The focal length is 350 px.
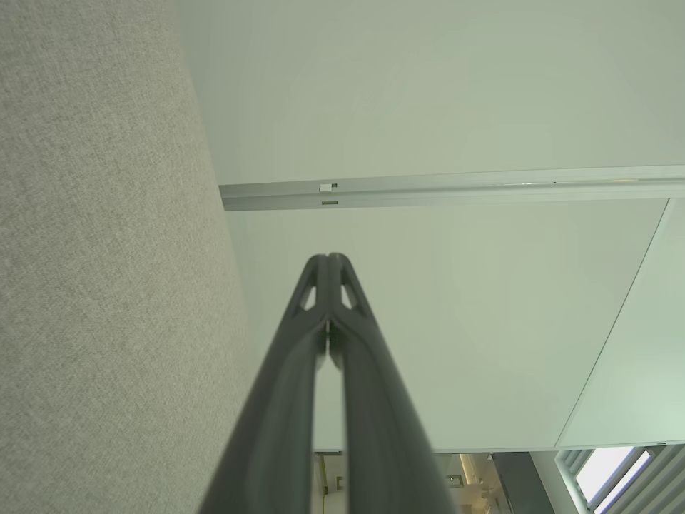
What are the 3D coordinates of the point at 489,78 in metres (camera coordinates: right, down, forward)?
(0.255, -0.311, 0.603)

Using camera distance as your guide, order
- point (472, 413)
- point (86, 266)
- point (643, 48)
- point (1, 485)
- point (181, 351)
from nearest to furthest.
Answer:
1. point (1, 485)
2. point (86, 266)
3. point (181, 351)
4. point (643, 48)
5. point (472, 413)

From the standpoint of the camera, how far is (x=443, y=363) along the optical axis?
100.0 centimetres

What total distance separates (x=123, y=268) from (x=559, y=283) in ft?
2.964

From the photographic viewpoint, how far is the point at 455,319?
914 mm

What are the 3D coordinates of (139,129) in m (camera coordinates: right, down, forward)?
(-0.144, -0.091, 0.233)

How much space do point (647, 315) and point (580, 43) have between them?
67.9 centimetres

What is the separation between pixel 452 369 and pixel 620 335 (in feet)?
1.381

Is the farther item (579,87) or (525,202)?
(525,202)

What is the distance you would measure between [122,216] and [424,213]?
0.636 metres

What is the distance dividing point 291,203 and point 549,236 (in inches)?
22.28

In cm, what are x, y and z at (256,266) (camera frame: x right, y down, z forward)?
(-20.9, 2.2, 84.5)

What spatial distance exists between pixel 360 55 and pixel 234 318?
19.02 inches

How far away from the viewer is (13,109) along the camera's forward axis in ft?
0.453

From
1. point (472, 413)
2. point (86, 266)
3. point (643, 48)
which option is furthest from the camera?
point (472, 413)

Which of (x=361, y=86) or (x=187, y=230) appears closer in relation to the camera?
(x=187, y=230)

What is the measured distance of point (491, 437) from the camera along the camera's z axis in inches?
45.71

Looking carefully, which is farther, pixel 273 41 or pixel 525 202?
pixel 525 202

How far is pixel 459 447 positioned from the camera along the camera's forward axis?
3.894ft

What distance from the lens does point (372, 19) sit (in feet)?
1.832

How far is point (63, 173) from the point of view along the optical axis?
0.168 meters

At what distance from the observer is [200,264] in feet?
1.099

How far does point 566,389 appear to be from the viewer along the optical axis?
3.362 ft
